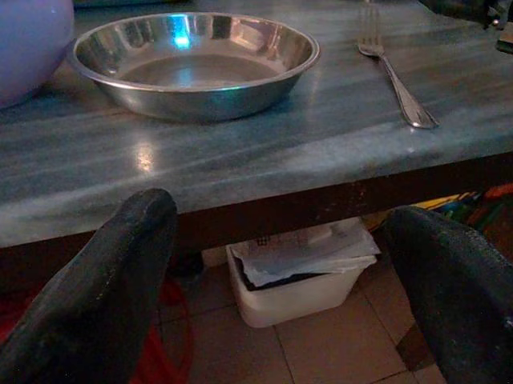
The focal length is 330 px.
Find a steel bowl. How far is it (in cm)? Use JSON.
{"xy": [203, 67], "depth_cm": 24.1}
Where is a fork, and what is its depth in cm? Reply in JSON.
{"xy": [371, 47], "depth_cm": 29.8}
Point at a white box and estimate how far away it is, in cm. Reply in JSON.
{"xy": [333, 290], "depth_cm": 77.9}
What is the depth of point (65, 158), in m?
0.159
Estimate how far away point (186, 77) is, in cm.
23.3
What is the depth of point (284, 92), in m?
0.199
